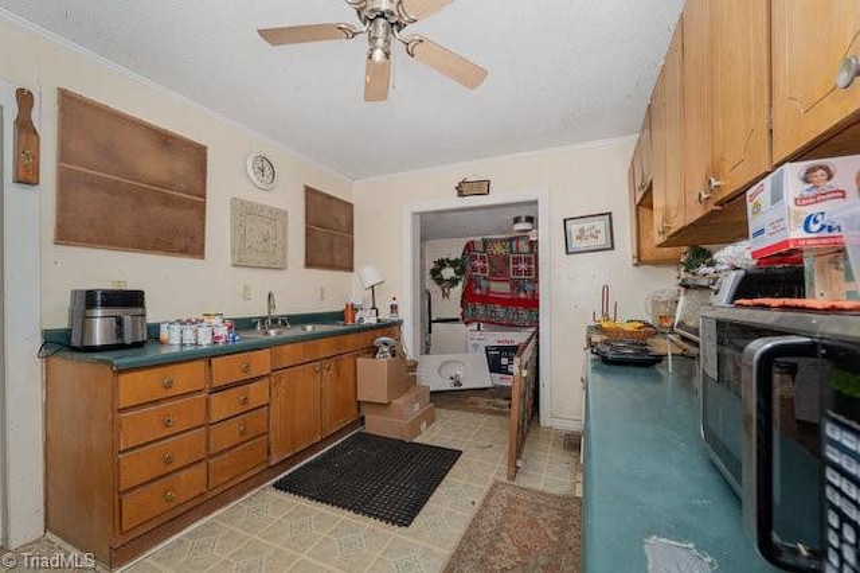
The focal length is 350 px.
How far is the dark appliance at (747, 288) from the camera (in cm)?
92.4
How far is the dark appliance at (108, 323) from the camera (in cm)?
160.0
